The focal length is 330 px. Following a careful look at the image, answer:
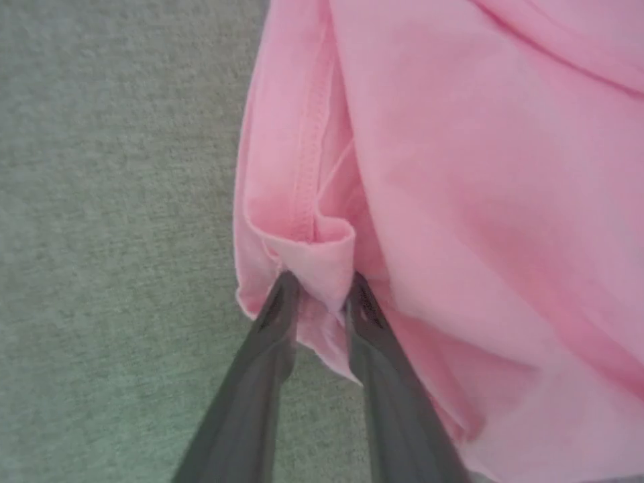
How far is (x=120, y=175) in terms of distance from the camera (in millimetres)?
86

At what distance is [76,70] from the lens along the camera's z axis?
8.4 cm

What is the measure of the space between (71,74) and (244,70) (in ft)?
0.140

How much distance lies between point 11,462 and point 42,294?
4.7 cm

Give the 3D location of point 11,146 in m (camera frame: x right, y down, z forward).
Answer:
(-0.076, -0.023, 0.081)

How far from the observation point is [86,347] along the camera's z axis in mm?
85

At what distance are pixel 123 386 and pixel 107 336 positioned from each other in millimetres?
14

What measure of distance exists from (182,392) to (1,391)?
4.5cm

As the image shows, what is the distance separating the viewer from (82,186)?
0.084 meters

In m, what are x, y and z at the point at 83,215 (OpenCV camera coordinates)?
(-0.060, -0.006, 0.084)

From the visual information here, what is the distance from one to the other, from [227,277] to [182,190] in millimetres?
26

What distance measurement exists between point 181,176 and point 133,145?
0.014 metres

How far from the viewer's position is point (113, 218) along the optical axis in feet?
0.280

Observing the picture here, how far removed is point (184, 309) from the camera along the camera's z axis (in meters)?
0.089

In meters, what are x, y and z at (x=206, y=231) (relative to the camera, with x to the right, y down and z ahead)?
(-0.031, -0.003, 0.090)

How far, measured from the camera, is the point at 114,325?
8.6 cm

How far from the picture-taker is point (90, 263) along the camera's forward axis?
0.085 metres

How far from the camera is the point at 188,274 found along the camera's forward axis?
8.9 centimetres
